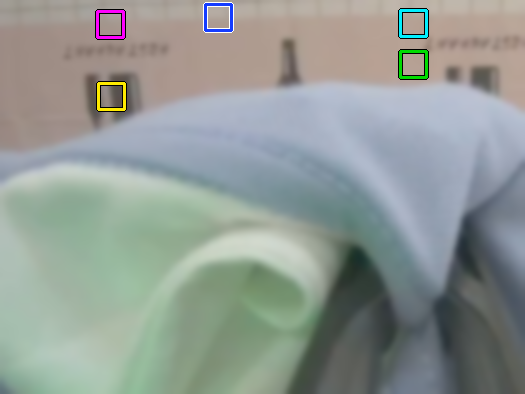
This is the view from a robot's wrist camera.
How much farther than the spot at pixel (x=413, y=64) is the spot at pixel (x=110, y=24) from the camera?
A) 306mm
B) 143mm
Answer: B
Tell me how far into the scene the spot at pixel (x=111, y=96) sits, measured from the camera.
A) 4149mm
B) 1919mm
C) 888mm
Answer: C
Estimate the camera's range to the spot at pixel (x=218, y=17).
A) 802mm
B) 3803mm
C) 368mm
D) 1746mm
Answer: A
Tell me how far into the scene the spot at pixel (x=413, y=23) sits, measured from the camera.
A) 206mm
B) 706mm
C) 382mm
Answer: B
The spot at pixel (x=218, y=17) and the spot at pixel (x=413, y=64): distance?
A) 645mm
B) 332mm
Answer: B
